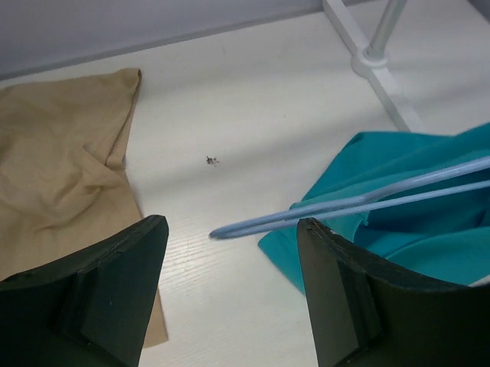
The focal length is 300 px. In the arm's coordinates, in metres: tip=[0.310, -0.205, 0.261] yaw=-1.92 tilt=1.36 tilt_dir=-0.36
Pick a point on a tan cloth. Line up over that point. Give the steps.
Tan cloth: pixel (66, 198)
Going straight down, the gripper lands at: (227, 293)
Offset right in the image ≈ -0.220 m
Offset up in the image ≈ 0.118 m
Image right, in the arm's axes = (cos(yaw), sin(yaw)) = (cos(-1.92), sin(-1.92)) = (-0.342, -0.940)
Image up, in the arm's axes = (-sin(yaw), cos(yaw)) = (0.940, -0.342)
Move = offset right × image right + offset up × image up = -0.220 × (-0.342, -0.940) + 0.118 × (0.940, -0.342) = (0.186, 0.166) m
Target = tip + move = (0.310, -0.205) + (0.186, 0.166) = (0.496, -0.039) m
Length of the move = √(0.186² + 0.166²) = 0.249 m
Lined up already (within 0.02 m)? 0.249 ≥ 0.02, so no
